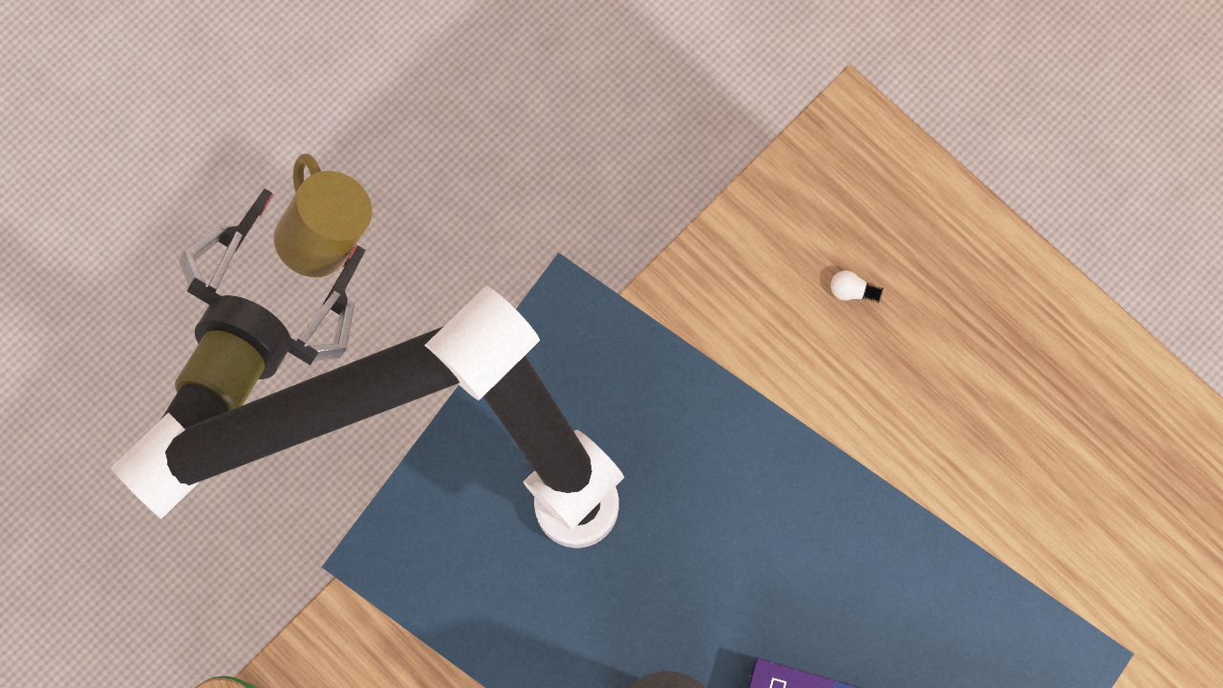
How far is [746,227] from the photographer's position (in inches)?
82.72

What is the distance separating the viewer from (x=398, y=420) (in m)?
2.719

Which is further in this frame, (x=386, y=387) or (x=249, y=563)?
(x=249, y=563)

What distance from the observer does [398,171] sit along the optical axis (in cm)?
279.5

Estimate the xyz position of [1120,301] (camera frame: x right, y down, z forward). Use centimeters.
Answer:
(65.7, -5.5, 275.2)

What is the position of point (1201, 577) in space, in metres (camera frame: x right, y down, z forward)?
(0.560, 0.222, 2.022)

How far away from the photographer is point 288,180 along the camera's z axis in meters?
2.793

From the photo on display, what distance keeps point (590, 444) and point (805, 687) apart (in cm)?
30.9

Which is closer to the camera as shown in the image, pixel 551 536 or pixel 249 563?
pixel 551 536

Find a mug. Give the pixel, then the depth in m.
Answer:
(321,220), 1.894 m

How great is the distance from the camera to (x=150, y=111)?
2815 millimetres

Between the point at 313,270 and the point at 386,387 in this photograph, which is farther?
the point at 313,270

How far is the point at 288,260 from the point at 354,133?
89.0cm

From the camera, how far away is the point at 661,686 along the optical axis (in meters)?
1.742

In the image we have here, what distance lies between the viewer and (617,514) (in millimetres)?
2030

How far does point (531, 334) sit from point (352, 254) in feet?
1.130

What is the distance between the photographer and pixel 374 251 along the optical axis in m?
2.770

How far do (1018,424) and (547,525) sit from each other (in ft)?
1.527
